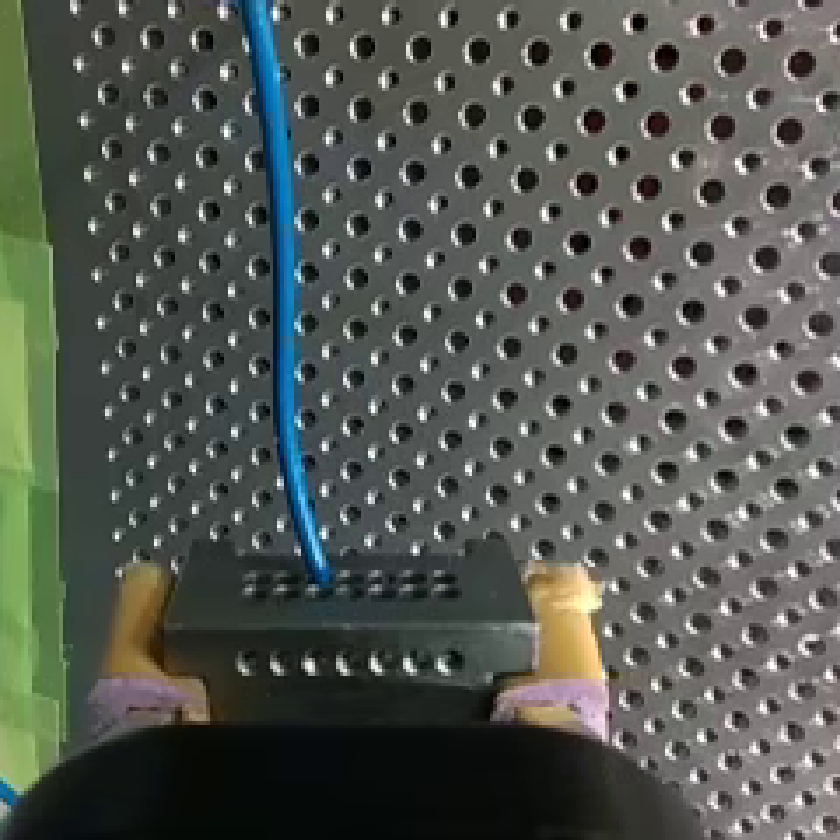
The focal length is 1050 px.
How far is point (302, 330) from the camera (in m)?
0.400
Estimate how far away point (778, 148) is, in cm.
32.3
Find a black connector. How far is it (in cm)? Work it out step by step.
Position in the image: (348, 635)
Opposite edges: (162, 633), (533, 629)
Apparent size = √((533 - 162)² + (633 - 629)²) = 371 px
True size ≈ 3.8 cm
Distance from the camera = focal length · true size / apparent size = 1050 · 3.8 / 371 = 10.8 cm
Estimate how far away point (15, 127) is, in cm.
40.8
